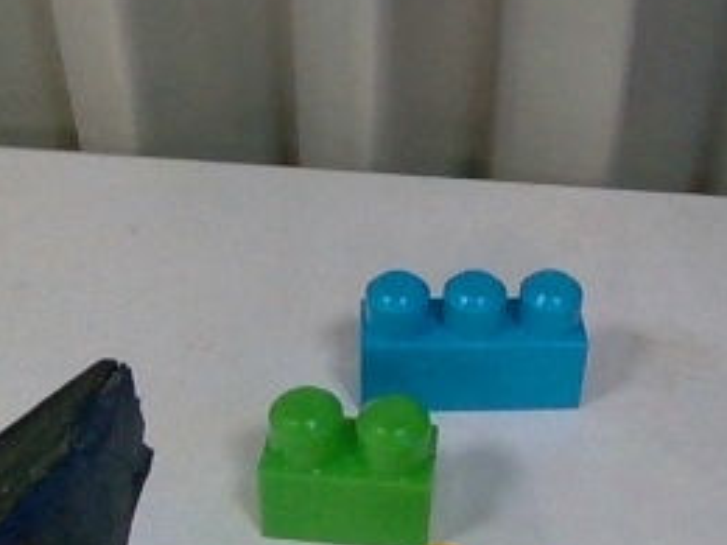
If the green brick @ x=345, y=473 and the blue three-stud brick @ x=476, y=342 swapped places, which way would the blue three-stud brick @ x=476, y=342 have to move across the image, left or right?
left
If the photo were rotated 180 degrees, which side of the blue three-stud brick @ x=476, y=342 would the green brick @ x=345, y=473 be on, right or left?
right
